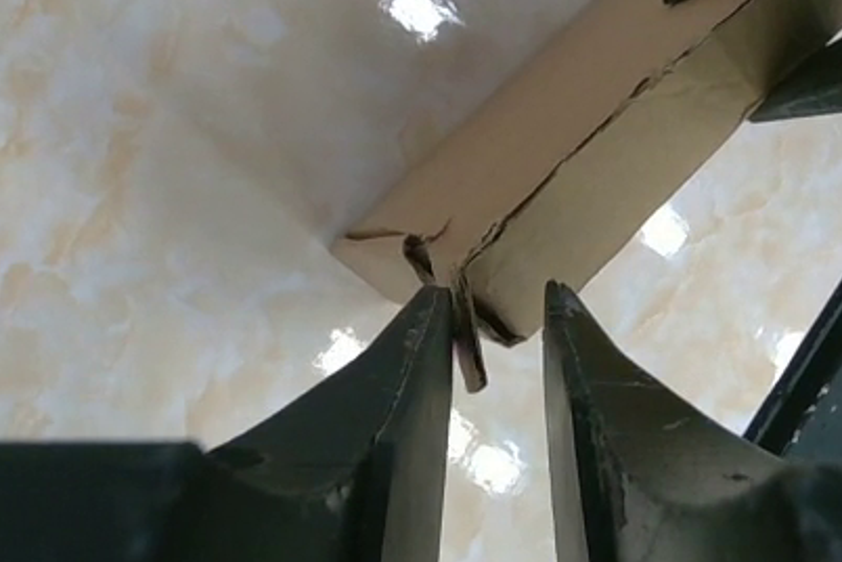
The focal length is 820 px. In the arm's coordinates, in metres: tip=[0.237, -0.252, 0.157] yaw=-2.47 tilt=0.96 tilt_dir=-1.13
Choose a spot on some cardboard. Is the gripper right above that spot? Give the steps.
Cardboard: pixel (549, 181)
Going straight down, the gripper lands at: (487, 297)
Offset right in the picture ≈ 0.010 m
Offset up in the picture ≈ 0.022 m
Picture right, in the arm's axes = (cos(yaw), sin(yaw)) = (cos(-2.47), sin(-2.47)) = (-0.783, -0.622)
Picture up, in the arm's axes = (-sin(yaw), cos(yaw)) = (0.622, -0.783)
Move = offset right × picture right + offset up × picture up = 0.010 × (-0.783, -0.622) + 0.022 × (0.622, -0.783) = (0.006, -0.023) m
Target = tip + move = (0.237, -0.252) + (0.006, -0.023) = (0.243, -0.275) m
Distance to move = √(0.006² + (-0.023)²) = 0.024 m
Lined up (within 0.02 m)? 0.024 ≥ 0.02, so no
